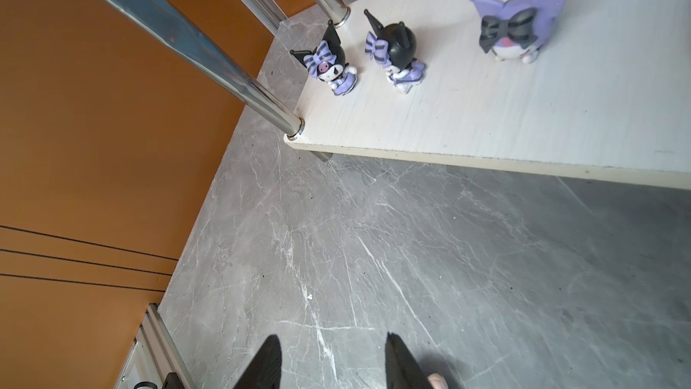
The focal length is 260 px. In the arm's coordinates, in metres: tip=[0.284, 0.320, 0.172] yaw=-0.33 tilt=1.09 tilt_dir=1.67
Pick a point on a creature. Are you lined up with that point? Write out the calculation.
Creature: at (392, 49)
Spot straight below the gripper: (450, 342)
Gap right in the image ≈ 0.027 m, ignoring height (the point only appears left of the landing spot because of the viewpoint)
Gap up in the image ≈ 0.191 m
Image right, in the arm's axes = (cos(yaw), sin(yaw)) = (cos(-0.33), sin(-0.33)) = (0.946, -0.324)
Image up, in the arm's axes = (-sin(yaw), cos(yaw)) = (0.324, 0.946)
Move = gap right · image right + gap up · image up = 0.027 · (0.946, -0.324) + 0.191 · (0.324, 0.946) = (0.087, 0.172) m
Goal = tip + move = (0.284, 0.320) + (0.087, 0.172) = (0.371, 0.492) m
Length of the move = √(0.087² + 0.172²) = 0.193 m
Lined up (within 0.02 m)? 0.193 ≥ 0.02, so no
